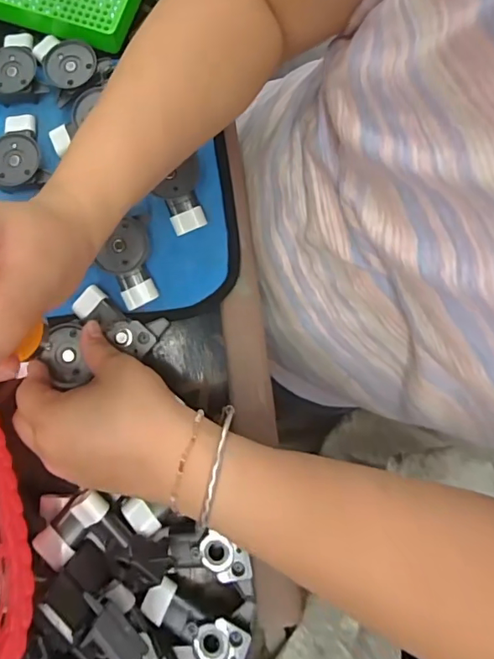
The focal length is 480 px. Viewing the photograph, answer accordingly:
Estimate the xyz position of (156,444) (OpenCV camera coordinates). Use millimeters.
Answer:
(-52, 52, 266)

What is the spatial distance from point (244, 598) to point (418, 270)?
0.235 metres

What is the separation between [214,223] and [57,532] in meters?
0.231

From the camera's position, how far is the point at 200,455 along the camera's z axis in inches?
10.53

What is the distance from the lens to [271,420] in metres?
0.361

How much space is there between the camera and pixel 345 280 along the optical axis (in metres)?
0.336

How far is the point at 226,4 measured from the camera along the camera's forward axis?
0.236 metres

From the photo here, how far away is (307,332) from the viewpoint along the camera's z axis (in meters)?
0.386

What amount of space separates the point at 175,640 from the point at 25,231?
0.296 metres

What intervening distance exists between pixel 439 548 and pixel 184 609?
0.165 metres

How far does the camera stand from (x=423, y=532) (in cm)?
28.7

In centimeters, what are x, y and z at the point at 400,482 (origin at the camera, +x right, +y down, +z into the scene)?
(7.4, 7.1, 31.3)

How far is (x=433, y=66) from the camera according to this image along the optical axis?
0.209 m

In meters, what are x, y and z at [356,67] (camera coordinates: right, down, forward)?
(0.057, -0.145, 0.253)

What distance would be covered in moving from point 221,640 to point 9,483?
162 millimetres

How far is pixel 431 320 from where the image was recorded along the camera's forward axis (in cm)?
28.3

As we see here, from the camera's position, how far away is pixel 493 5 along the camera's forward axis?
183 mm

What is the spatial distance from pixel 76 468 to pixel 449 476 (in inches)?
17.84
